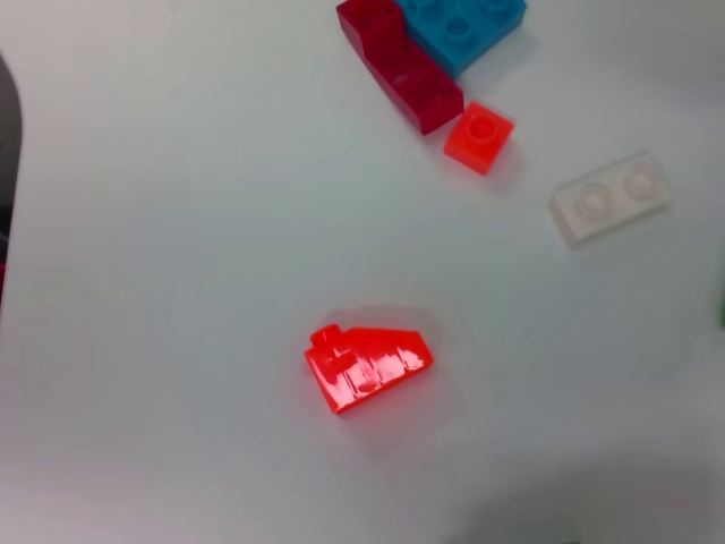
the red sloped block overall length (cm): 3
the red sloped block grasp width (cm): 2
